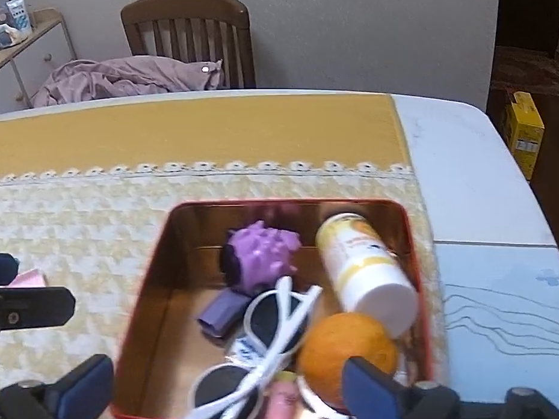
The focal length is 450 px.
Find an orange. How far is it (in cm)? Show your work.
Position in the image: (345, 335)
Edges: (305, 381), (384, 328)
Apparent size = √((384 − 305)² + (381 − 328)²) = 95 px
Physical size ≈ 4.9 cm
Depth = focal length × physical size ÷ apparent size = 450 × 4.9 ÷ 95 = 23.2 cm
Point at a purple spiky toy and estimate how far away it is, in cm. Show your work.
Position in the image: (257, 253)
Edges: (223, 273), (298, 237)
Apparent size = √((298 − 223)² + (273 − 237)²) = 83 px
Physical size ≈ 6.3 cm
Depth = focal length × physical size ÷ apparent size = 450 × 6.3 ÷ 83 = 34.2 cm
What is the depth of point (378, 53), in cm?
113.1
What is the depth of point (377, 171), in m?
0.439
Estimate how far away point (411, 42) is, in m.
1.087
